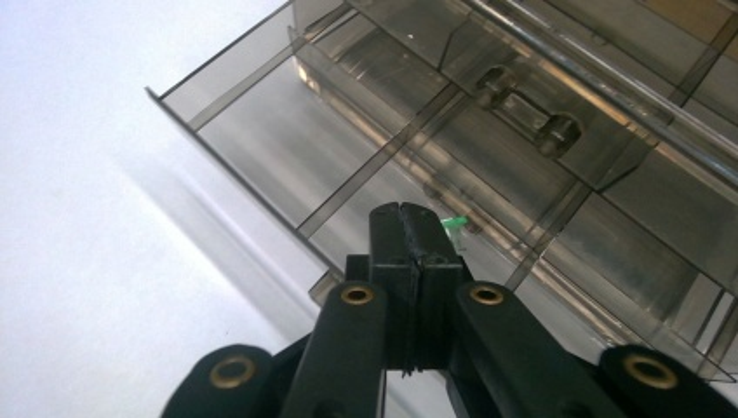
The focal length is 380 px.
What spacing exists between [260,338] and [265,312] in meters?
0.011

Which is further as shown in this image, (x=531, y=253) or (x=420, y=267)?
(x=531, y=253)

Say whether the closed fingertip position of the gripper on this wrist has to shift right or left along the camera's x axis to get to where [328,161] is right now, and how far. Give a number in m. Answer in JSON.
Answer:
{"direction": "left", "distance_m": 0.030}

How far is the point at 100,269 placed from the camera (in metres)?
0.173

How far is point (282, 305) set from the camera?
0.173 meters

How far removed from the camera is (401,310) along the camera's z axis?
75 millimetres

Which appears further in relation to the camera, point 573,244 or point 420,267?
point 573,244

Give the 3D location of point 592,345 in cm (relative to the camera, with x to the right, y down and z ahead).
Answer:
(10.5, 6.4, 17.6)

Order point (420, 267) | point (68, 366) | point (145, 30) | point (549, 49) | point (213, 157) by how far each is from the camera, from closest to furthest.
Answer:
point (420, 267) → point (549, 49) → point (68, 366) → point (213, 157) → point (145, 30)

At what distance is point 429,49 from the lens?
139mm

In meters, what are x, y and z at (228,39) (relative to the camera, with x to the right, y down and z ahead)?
(-0.086, -0.104, 0.231)

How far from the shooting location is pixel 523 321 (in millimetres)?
62

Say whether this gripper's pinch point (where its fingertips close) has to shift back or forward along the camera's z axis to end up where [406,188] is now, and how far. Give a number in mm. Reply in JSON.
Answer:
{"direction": "forward", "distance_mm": 88}

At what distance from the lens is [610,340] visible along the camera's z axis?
0.178 m

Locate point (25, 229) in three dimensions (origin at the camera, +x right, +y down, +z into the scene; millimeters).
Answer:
(-162, 10, 178)

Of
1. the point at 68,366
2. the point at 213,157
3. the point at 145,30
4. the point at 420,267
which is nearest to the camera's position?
the point at 420,267

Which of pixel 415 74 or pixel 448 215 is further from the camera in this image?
pixel 415 74

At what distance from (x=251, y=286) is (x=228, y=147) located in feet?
0.253

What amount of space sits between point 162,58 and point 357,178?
0.139 meters

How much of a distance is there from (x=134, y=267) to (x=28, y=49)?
0.154 m

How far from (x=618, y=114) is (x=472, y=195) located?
0.100m

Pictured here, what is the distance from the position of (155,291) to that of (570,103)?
0.181 m

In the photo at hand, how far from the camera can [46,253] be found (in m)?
0.174

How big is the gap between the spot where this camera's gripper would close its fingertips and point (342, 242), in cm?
7.8

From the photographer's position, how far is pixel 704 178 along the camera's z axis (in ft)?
0.335

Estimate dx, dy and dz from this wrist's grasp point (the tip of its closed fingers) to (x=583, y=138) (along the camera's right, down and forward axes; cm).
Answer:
(5.8, -2.8, 0.5)

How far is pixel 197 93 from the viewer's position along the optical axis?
21.4 centimetres
